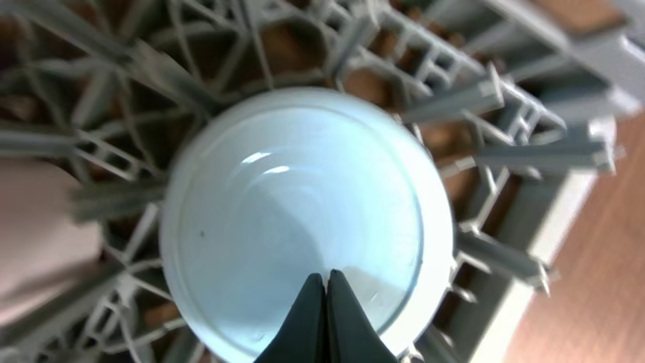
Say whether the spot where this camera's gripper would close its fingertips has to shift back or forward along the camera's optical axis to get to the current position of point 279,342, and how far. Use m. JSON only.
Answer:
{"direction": "back", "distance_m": 0.037}

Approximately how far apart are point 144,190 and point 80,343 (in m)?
0.094

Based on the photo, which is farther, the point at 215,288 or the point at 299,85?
the point at 299,85

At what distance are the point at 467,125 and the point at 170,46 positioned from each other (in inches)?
7.15

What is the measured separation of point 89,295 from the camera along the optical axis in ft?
0.487

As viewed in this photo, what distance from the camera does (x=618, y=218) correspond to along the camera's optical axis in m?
0.233

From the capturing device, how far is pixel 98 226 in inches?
6.55

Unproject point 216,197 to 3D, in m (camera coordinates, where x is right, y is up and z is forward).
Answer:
(-0.036, -0.006, 0.113)

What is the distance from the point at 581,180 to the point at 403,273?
152mm

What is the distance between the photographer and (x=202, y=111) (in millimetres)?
176

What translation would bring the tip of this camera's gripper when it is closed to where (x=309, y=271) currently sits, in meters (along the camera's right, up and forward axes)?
(-0.003, 0.003, 0.018)

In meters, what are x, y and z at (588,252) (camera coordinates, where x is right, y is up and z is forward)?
(0.192, -0.052, 0.232)

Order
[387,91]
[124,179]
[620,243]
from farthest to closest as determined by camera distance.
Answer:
1. [620,243]
2. [387,91]
3. [124,179]

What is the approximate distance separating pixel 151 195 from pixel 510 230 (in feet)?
0.710

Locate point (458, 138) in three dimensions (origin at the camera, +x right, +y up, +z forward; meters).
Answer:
(0.090, 0.027, 0.212)

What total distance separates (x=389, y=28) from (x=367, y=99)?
1.68 inches

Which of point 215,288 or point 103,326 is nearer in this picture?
point 215,288

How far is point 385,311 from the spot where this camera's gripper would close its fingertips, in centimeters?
3.3

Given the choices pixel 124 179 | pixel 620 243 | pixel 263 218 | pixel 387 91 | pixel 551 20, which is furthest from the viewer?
pixel 620 243

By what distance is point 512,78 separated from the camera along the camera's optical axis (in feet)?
0.631

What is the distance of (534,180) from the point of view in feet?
0.689

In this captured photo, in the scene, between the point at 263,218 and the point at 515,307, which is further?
the point at 515,307

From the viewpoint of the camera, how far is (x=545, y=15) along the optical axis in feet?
0.486

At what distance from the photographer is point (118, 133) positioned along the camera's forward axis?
17.6cm

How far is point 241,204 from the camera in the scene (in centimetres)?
11.3

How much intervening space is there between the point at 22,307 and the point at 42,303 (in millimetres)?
10

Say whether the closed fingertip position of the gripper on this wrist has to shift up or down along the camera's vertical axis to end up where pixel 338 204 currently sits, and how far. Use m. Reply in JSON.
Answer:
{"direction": "up", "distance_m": 0.027}
